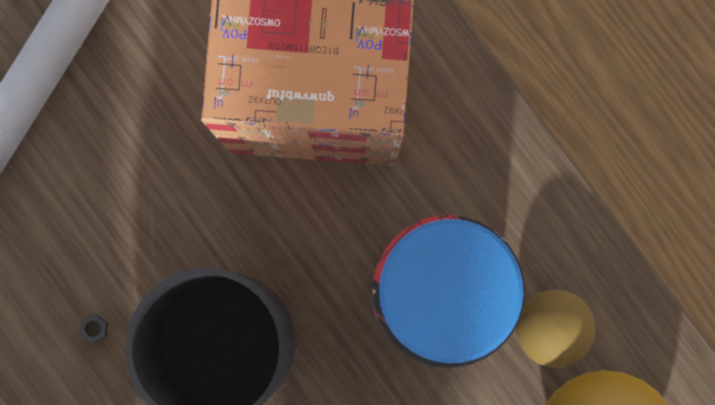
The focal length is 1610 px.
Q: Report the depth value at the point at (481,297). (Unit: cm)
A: About 69.5cm from the camera.
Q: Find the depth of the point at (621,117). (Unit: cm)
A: Around 149.4cm.
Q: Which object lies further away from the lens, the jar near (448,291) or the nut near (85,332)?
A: The nut, by depth.
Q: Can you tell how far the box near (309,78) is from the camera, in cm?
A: I'd say 69.2cm.
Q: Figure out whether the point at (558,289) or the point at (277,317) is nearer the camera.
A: The point at (277,317) is nearer.
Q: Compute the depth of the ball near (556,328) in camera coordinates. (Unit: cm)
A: Close to 80.1cm.
